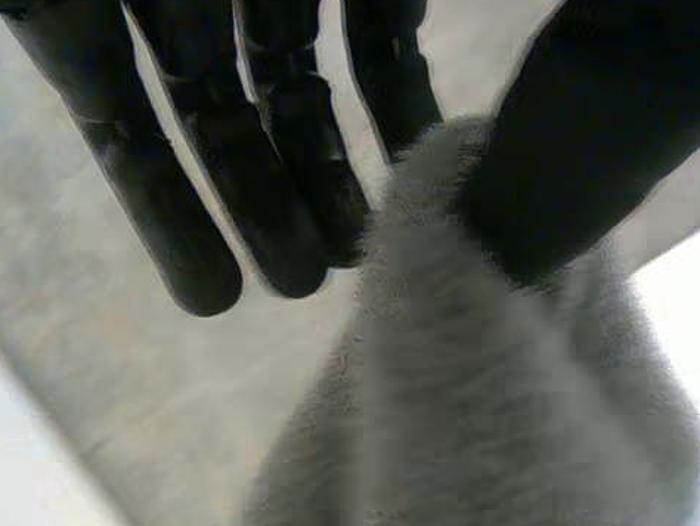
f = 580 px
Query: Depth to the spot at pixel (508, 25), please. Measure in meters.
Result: 0.563m
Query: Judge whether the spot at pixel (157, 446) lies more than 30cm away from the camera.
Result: Yes
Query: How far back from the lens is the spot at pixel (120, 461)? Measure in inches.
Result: 21.6in
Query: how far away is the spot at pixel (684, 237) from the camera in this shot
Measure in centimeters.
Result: 59.6cm
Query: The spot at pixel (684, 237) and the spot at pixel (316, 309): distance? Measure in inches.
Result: 15.3in
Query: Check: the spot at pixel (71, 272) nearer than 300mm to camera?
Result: No
